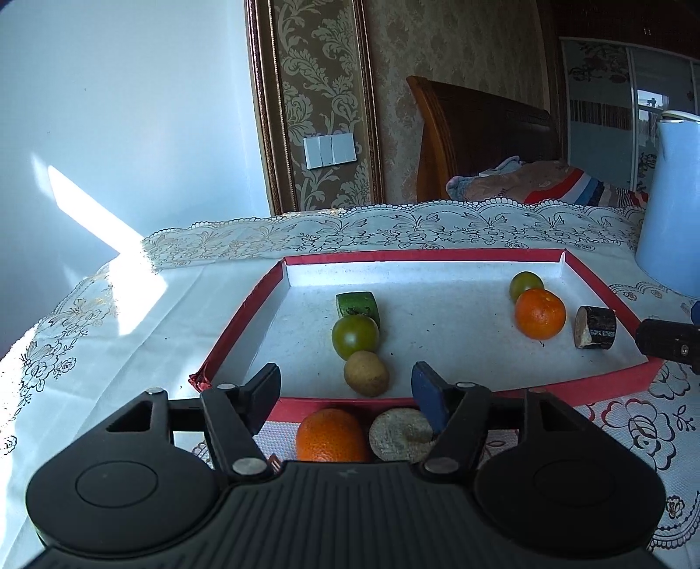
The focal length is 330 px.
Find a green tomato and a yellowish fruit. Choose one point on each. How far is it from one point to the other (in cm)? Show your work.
Green tomato: pixel (355, 332), depth ≈ 22.4 cm
Yellowish fruit: pixel (365, 372), depth ≈ 19.6 cm
Offset across the image ≈ 2.2 cm
Depth offset = 22.4 − 19.6 = 2.8 cm
Total distance = √(offset across the image² + depth offset²) = √(2.2² + 2.8²) = 3.6 cm
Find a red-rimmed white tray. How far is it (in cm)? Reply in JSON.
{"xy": [446, 307], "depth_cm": 28.7}
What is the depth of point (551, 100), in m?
1.94
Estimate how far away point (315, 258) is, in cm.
33.6
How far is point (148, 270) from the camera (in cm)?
44.6
